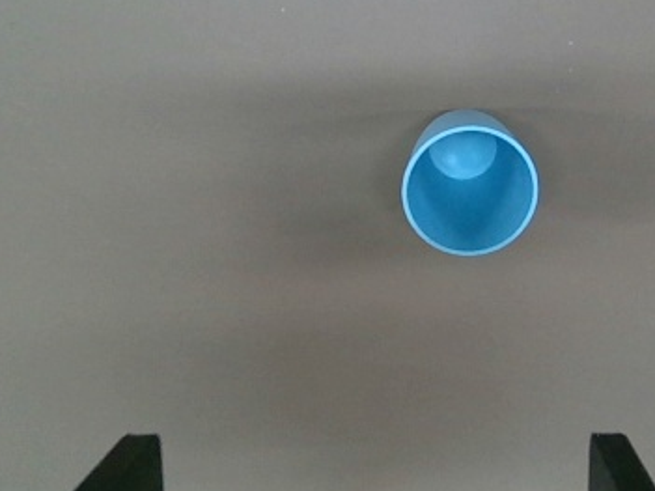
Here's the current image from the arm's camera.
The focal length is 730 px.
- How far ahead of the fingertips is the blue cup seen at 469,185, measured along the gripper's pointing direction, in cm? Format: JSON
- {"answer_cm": 35.2}
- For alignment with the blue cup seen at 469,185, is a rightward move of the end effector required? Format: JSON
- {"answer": true}
